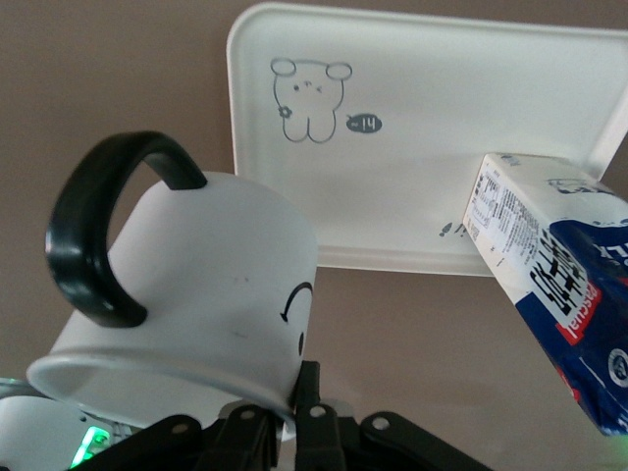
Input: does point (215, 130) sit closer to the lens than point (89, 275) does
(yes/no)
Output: no
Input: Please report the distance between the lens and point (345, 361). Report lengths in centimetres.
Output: about 47.2cm
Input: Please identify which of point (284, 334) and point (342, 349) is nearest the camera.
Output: point (284, 334)
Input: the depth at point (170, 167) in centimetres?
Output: about 12.6cm
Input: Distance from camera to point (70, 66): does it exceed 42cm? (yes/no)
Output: no
